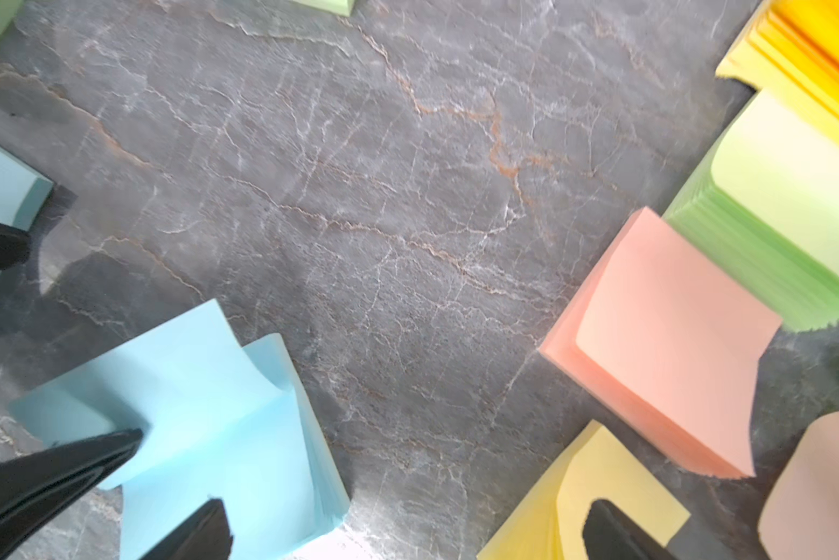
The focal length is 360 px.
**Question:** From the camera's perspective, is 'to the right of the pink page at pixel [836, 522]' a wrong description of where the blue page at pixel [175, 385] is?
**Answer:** Yes

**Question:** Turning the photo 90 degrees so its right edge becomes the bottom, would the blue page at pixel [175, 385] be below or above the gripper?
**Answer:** Above

